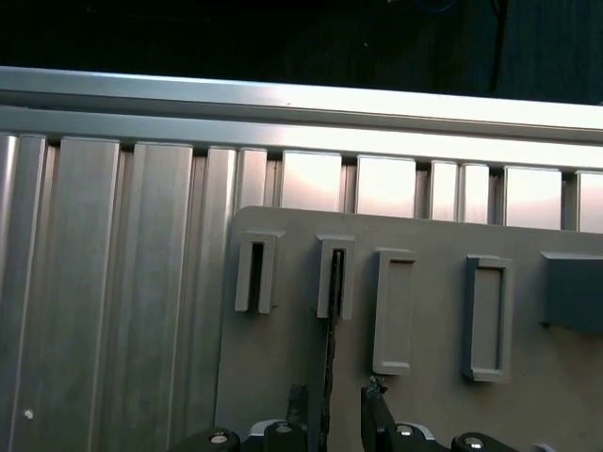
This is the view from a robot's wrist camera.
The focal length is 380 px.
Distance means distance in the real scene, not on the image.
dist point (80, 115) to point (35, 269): 8.3 cm
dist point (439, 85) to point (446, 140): 89.3 cm
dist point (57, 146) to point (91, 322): 9.3 cm
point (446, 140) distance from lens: 19.6 cm
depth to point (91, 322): 18.8 cm
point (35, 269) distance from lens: 18.8 cm
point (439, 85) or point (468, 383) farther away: point (439, 85)
